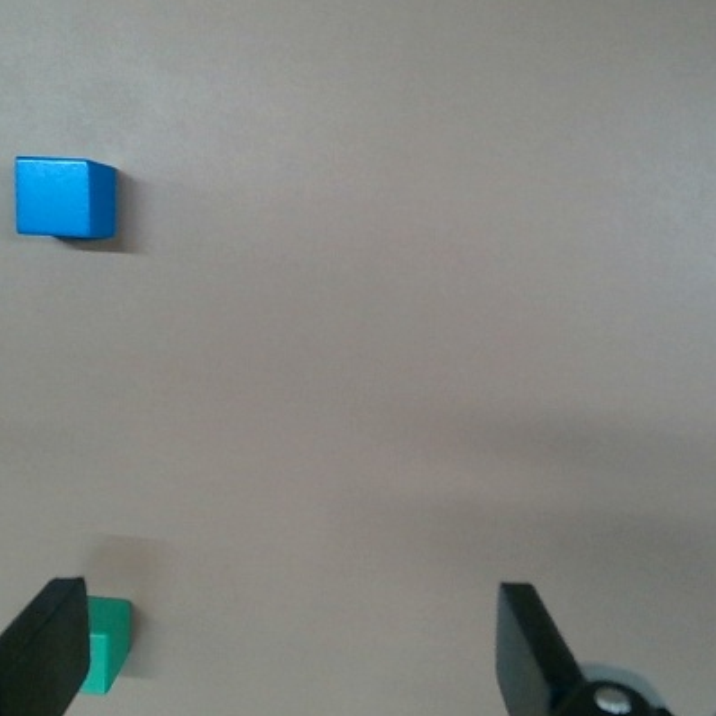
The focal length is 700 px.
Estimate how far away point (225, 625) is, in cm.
54.9
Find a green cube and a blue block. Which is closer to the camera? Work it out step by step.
Green cube: at (108, 612), depth ≈ 52.6 cm
Blue block: at (63, 195), depth ≈ 45.4 cm
Depths: 45.4 < 52.6
Closer: blue block
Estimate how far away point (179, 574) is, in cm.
54.3
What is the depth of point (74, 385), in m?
0.519
